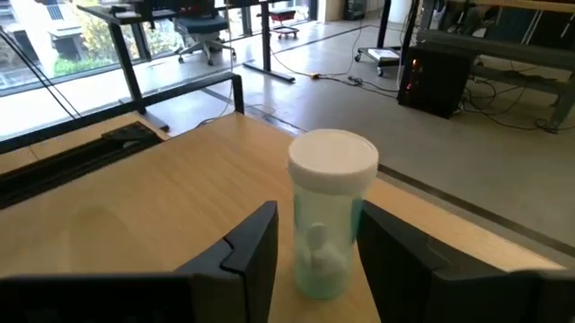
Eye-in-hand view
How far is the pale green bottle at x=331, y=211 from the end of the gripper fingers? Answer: Around 0.025m, I'd say.
